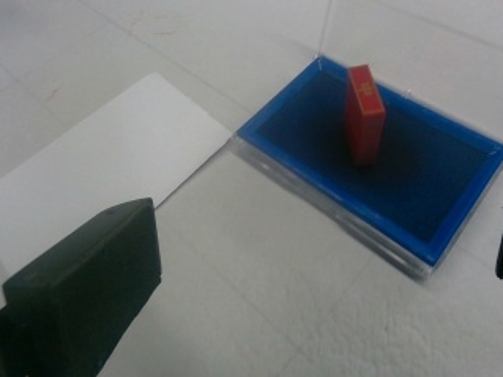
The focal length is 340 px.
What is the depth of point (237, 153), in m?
0.221
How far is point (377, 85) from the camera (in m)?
0.215
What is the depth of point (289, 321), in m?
0.168
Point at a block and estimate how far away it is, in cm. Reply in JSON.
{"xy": [365, 115], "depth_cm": 15.4}
